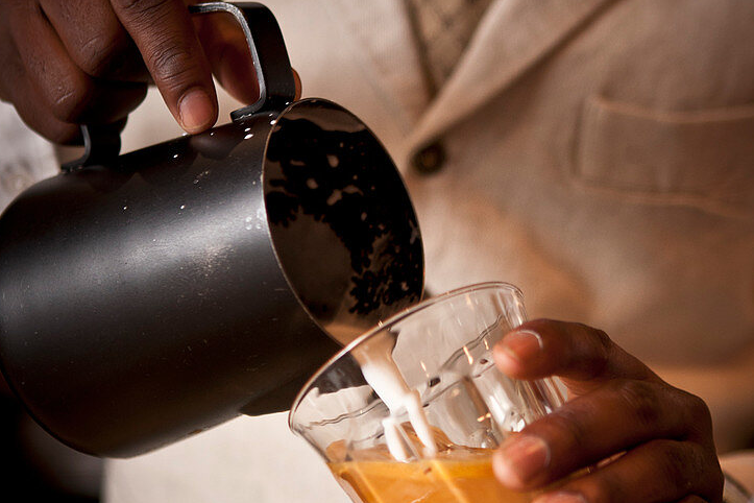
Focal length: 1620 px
the pitcher handle located at 264,69 length estimate	7.1 cm.
lens-to-pitcher handle located at 264,69 distance	44.7 cm.
the drinking glass located at 444,455/the jacket chest pocket located at 684,153 closer to camera	The drinking glass.
